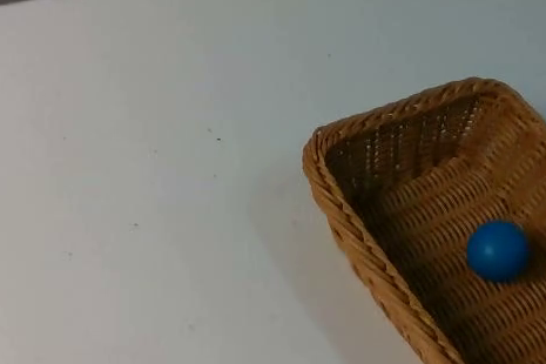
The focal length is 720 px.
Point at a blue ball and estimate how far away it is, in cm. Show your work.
Position in the image: (498, 244)
Edges: (467, 251), (528, 251)
Apparent size = 528 - 467 = 61 px
True size ~ 4.2 cm
Depth = focal length * true size / apparent size = 720 * 4.2 / 61 = 49.6 cm
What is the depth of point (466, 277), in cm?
52.6
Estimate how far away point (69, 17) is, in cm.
57.7
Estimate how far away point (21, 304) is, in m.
0.442
